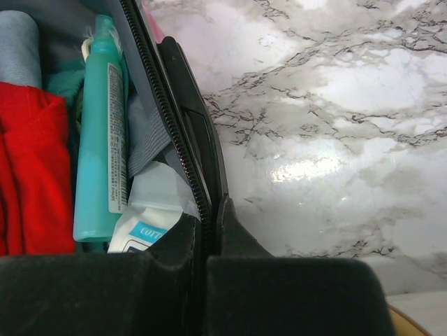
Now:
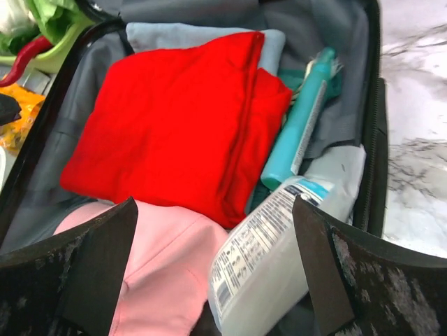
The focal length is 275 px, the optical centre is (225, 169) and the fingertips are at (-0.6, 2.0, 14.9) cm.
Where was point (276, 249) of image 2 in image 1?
out of view
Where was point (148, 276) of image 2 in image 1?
out of view
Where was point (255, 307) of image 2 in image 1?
out of view
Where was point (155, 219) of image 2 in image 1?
out of view
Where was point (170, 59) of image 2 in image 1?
out of view
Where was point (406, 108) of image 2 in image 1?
[224, 40]
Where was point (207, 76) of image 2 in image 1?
out of view
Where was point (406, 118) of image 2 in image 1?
[227, 53]
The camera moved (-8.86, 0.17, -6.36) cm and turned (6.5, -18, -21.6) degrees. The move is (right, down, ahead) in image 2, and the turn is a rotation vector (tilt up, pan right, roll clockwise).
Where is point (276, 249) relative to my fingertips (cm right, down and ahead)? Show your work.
In image 1: out of view, so can't triangulate
Depth: about 17.8 cm
Right of the camera = (x - centre x) * depth / focal length = (276 - 225) * 17.8 / 275 = 3.3 cm
Down from the camera = (y - centre y) * depth / focal length = (249 - 169) * 17.8 / 275 = 5.2 cm
Offset = (right, down, depth) - fingertips = (3.3, 5.2, 17.8) - (-0.6, 2.0, 14.9) = (3.9, 3.2, 2.9) cm
Between the fingers? no
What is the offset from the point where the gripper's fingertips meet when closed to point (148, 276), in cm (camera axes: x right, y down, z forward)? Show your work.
In image 1: out of view, so can't triangulate
Depth: about 22.5 cm
Right of the camera = (x - centre x) * depth / focal length = (148 - 225) * 22.5 / 275 = -6.3 cm
Down from the camera = (y - centre y) * depth / focal length = (276 - 169) * 22.5 / 275 = 8.8 cm
Offset = (right, down, depth) - fingertips = (-6.3, 8.8, 22.5) - (-0.6, 2.0, 14.9) = (-5.7, 6.8, 7.6) cm
Between the fingers? no
